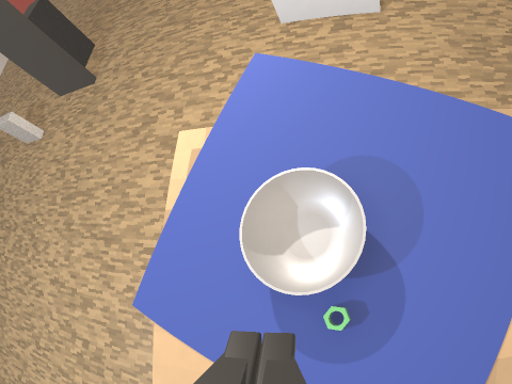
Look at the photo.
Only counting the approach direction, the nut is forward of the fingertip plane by two hundred thirteen millimetres.
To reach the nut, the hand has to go right.
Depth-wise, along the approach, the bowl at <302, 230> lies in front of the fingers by two hundred eighty-five millimetres.
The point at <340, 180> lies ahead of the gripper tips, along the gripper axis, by two hundred sixty-nine millimetres.
